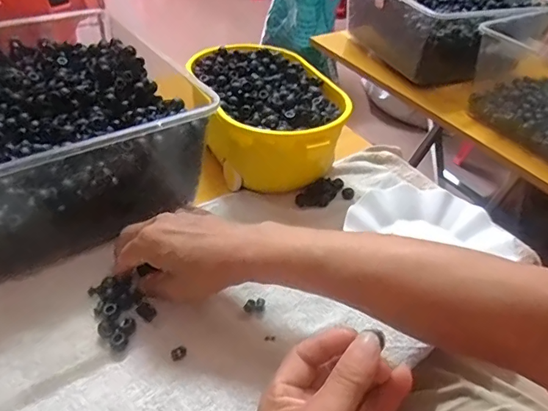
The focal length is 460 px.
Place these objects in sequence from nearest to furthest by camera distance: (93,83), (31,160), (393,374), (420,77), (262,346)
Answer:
1. (393,374)
2. (31,160)
3. (262,346)
4. (93,83)
5. (420,77)

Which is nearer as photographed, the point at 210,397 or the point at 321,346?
the point at 321,346

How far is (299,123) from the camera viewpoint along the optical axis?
0.530 metres

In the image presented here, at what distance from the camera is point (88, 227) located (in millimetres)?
449

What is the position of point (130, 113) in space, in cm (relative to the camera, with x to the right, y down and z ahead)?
(-16.6, -10.6, 53.4)

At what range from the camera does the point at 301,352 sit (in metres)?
0.306

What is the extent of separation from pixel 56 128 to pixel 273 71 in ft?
0.909

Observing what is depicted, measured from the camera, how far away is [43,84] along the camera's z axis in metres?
0.534

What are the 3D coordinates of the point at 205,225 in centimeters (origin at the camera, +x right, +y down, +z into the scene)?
(-5.9, 1.7, 40.2)

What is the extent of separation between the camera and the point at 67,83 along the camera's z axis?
541 mm

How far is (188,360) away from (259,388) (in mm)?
66

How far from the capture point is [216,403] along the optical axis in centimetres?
37.3

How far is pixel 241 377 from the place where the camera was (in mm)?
391

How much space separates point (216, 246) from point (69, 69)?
32.8 centimetres

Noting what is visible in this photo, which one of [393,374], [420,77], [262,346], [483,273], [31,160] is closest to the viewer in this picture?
[393,374]

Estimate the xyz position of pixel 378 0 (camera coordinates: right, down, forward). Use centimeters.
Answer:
(19.5, -38.2, 86.0)

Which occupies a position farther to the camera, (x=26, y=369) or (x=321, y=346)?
(x=26, y=369)

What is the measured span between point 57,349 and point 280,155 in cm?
28.6

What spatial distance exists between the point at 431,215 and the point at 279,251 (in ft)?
0.872

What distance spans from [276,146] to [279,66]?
6.82 inches

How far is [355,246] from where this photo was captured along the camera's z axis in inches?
14.10

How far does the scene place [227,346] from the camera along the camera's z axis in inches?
16.28

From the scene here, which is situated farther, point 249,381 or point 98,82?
point 98,82
